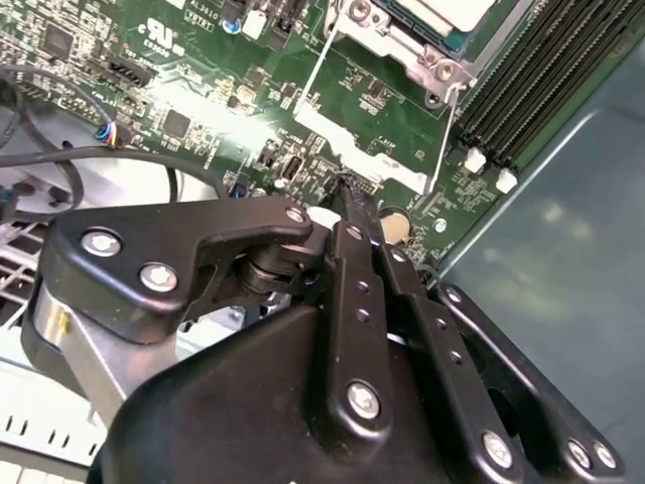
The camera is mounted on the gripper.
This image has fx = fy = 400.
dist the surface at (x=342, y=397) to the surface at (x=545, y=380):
0.07 m.
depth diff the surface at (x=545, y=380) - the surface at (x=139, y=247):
0.03 m.
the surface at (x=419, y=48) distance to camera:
0.17 m.
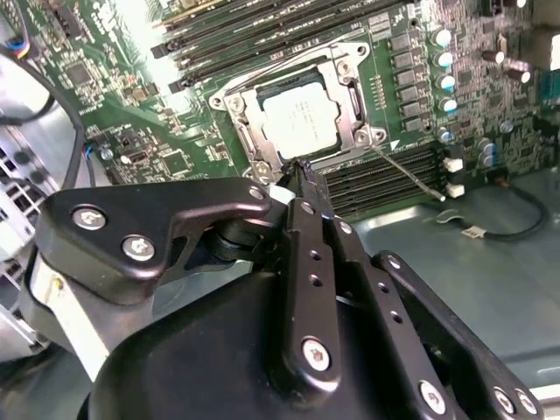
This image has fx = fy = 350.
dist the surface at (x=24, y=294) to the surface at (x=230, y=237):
0.06 m.
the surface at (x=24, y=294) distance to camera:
0.08 m.
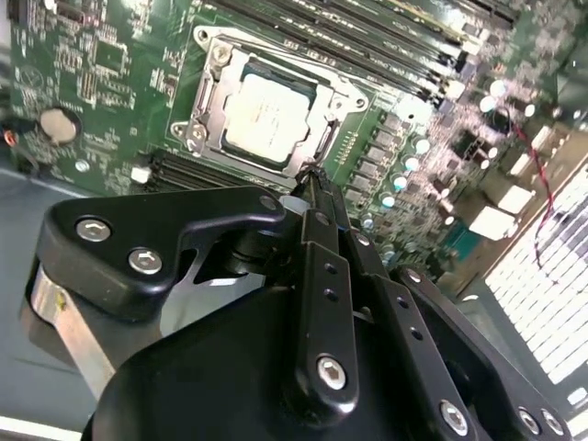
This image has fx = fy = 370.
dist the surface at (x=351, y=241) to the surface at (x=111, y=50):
0.17 m.
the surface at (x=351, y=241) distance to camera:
0.12 m.
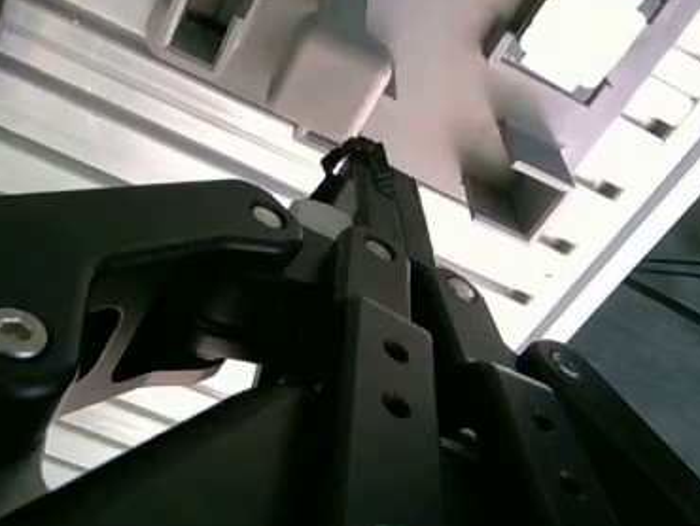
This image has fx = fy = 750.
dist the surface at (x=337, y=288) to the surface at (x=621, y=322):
1.52 m.
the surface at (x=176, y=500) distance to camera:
0.07 m.
